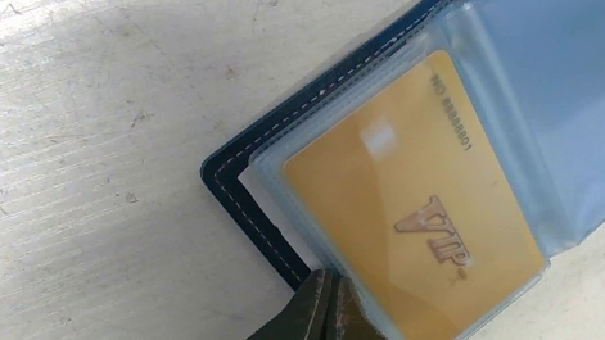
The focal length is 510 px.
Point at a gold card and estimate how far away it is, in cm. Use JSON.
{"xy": [403, 182], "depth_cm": 14.1}
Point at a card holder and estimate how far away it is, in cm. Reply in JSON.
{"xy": [483, 132], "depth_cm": 14.5}
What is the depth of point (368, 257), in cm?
14.6
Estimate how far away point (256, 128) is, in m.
0.130
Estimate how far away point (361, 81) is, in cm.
13.2
